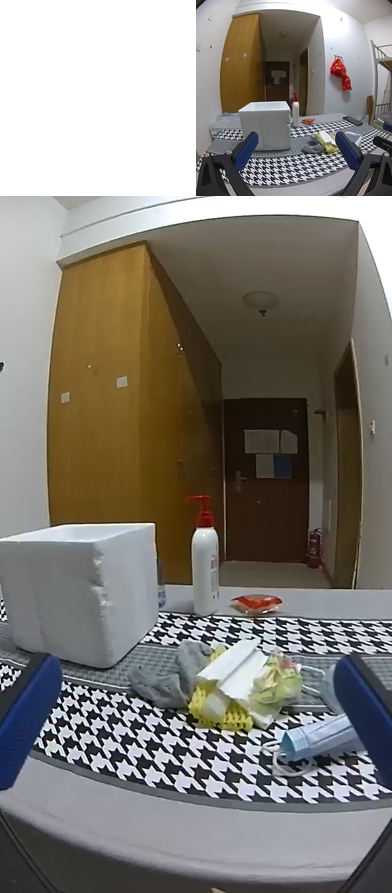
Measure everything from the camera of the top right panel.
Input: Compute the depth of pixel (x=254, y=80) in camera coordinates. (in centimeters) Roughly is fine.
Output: 181 centimeters.
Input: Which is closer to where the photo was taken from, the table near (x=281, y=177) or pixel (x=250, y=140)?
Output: Pixel (x=250, y=140).
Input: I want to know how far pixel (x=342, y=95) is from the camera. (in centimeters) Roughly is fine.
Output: 164 centimeters.
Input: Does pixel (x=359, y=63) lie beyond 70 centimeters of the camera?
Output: Yes.
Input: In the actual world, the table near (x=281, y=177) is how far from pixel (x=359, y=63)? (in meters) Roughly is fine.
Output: 2.37 meters.
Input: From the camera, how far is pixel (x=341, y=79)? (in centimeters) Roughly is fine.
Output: 159 centimeters.
